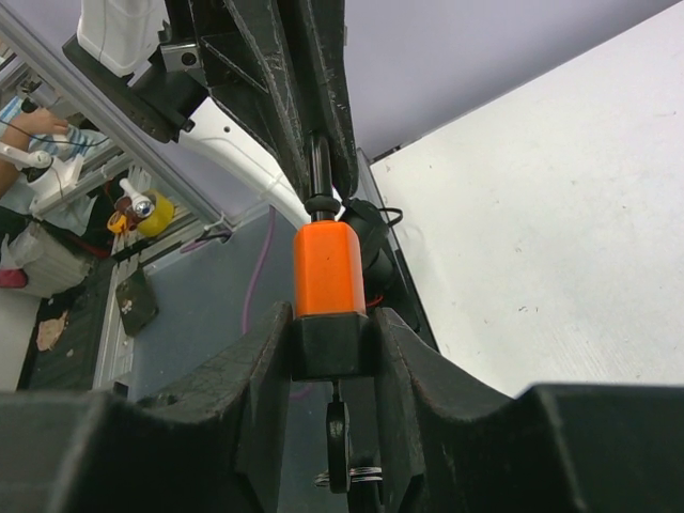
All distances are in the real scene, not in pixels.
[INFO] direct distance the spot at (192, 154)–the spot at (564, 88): 59.5 cm.
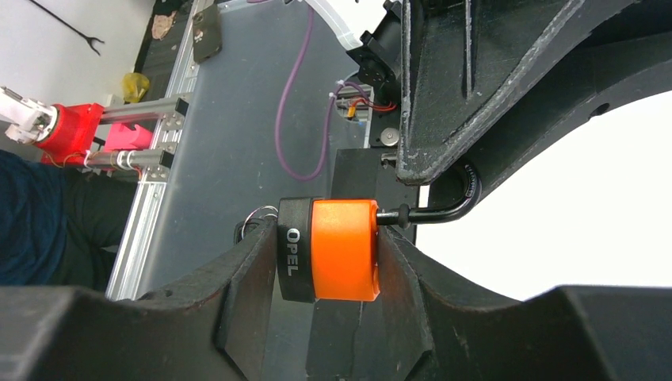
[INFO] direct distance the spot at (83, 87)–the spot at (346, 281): 251.1 cm.
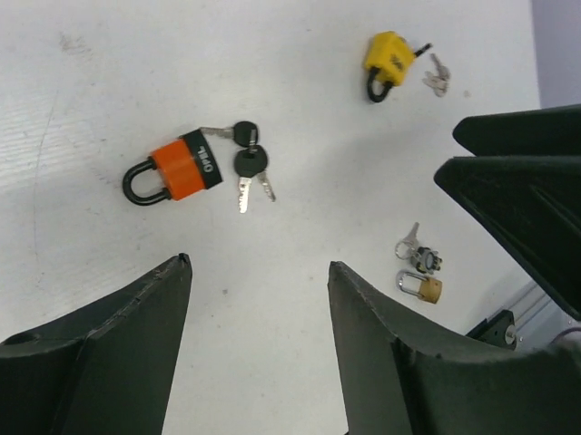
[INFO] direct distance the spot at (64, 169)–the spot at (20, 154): 2.8 cm.
